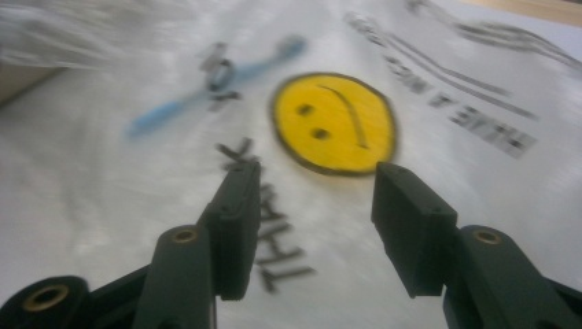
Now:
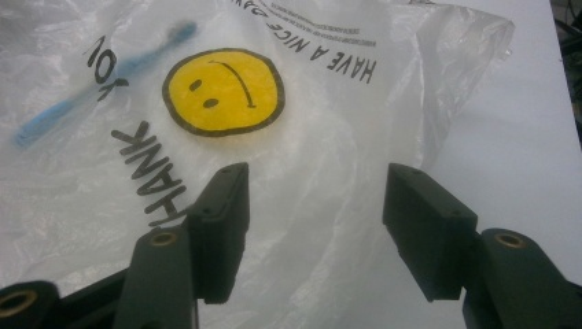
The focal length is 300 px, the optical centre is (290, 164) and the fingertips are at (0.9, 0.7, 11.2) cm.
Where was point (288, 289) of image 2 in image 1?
out of view
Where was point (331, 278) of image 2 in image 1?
out of view
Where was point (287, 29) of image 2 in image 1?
[407, 66]
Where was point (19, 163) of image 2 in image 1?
[128, 162]
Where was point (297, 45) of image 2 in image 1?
[417, 87]
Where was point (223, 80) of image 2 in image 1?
[333, 109]
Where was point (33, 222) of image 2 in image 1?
[138, 229]
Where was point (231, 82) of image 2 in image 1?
[342, 114]
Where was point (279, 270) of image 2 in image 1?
out of view
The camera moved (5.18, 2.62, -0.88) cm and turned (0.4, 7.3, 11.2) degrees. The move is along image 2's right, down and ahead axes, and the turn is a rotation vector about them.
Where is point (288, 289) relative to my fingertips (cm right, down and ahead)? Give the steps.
In image 1: out of view, so can't triangulate
Depth by eye ≈ 16.3 cm
Right of the camera = (x - centre x) * depth / focal length = (288 - 290) * 16.3 / 300 = -0.1 cm
Down from the camera = (y - centre y) * depth / focal length = (289 - 164) * 16.3 / 300 = 6.8 cm
Offset = (right, down, depth) - fingertips = (-0.1, 6.8, 16.3) - (0.9, 0.7, 11.2) = (-1.0, 6.1, 5.1) cm
Between the fingers? no
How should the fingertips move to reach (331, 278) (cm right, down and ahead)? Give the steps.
In image 1: out of view, so can't triangulate
Depth by eye ≈ 16.5 cm
Right of the camera = (x - centre x) * depth / focal length = (331 - 290) * 16.5 / 300 = 2.3 cm
Down from the camera = (y - centre y) * depth / focal length = (278 - 164) * 16.5 / 300 = 6.3 cm
Offset = (right, down, depth) - fingertips = (2.3, 6.3, 16.5) - (0.9, 0.7, 11.2) = (1.4, 5.6, 5.3) cm
Between the fingers? no
